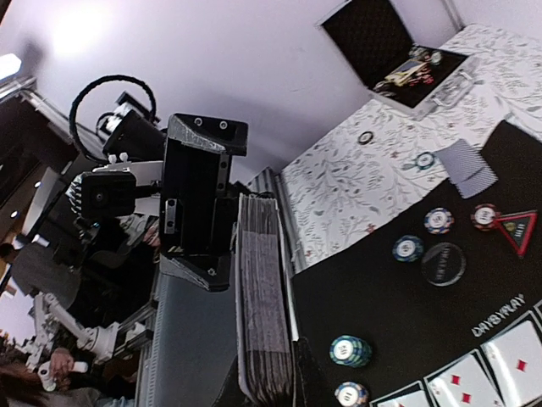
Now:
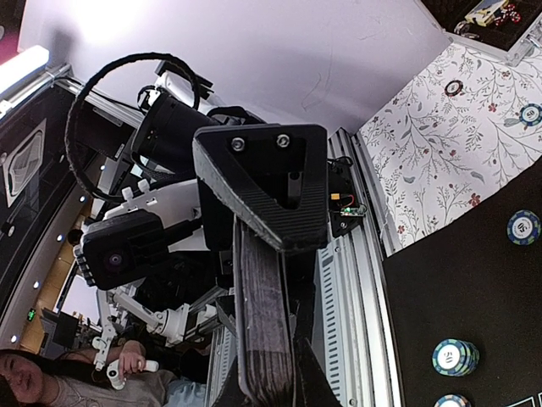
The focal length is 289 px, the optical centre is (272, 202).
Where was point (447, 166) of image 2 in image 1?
[351, 202]
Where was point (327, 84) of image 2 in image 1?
[258, 128]
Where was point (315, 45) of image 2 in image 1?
[252, 93]
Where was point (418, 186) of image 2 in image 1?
[326, 218]
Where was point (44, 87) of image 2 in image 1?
[10, 96]
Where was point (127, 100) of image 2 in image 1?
[81, 121]
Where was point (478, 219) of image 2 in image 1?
[371, 243]
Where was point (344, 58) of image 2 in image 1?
[276, 107]
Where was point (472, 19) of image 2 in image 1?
[391, 80]
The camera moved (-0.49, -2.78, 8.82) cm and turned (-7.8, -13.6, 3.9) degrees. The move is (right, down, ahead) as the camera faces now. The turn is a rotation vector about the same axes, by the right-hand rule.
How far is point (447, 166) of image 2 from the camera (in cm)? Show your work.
Match in image 1: (351, 202)
Lens distortion: too large to triangulate
Depth by eye: about 39.3 cm
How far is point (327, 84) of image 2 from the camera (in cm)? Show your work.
Match in image 1: (258, 128)
Lens distortion: too large to triangulate
Depth by eye: about 64.7 cm
